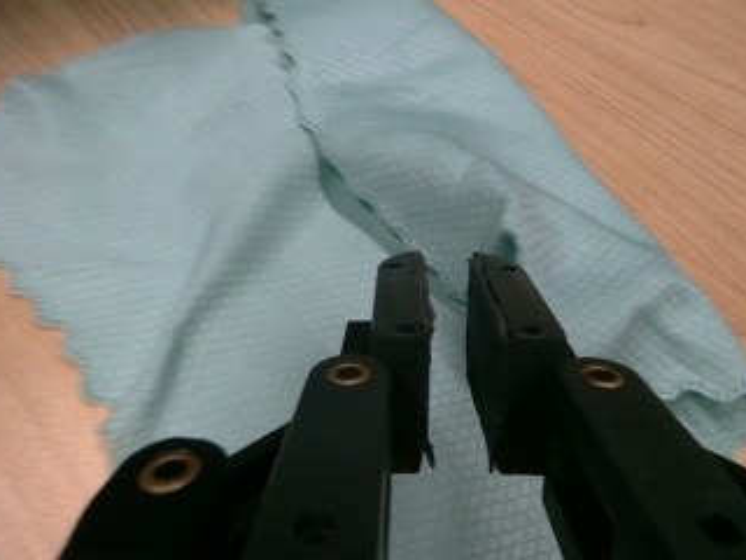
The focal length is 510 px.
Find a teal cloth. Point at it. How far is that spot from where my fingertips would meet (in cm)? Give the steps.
Where the fingertips would meet: at (444, 309), depth: about 11.2 cm
Teal cloth: at (189, 180), depth: about 15.6 cm
Forward = object depth - fingertip depth = 15.6 - 11.2 = 4.4 cm
Right of the fingertips: about -7.5 cm
Down from the fingertips: about -3.7 cm
Distance = sqrt(forward^2 + right^2 + down^2) = sqrt(4.4^2 + (-7.5)^2 + (-3.7)^2) = 9.4 cm
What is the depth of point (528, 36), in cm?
20.8
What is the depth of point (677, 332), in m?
0.125
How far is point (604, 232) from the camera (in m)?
0.145
